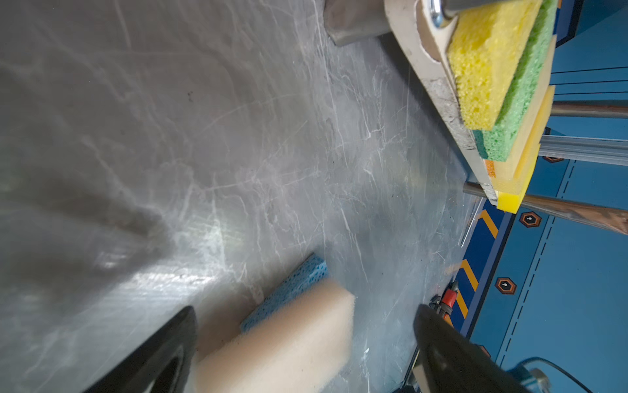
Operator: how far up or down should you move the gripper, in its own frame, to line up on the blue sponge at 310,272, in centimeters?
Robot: The TCP, moving up or down in the gripper frame to center on the blue sponge at 310,272, needs to go 4.1 cm down.
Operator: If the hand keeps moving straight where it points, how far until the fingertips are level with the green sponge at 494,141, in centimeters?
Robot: Estimated 11.1 cm.
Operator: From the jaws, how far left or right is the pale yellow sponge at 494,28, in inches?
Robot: Looks like 3.4 in right.
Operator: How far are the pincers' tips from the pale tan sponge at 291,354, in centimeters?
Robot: Roughly 5.9 cm.
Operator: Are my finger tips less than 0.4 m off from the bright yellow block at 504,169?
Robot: Yep
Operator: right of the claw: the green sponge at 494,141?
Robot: Yep
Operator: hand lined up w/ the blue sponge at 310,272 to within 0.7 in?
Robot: Nope
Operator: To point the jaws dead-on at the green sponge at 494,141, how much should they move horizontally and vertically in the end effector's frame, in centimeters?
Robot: Move the gripper 15.3 cm right and 4.3 cm up.
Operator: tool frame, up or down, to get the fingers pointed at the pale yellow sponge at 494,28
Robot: It's up in the gripper's frame.
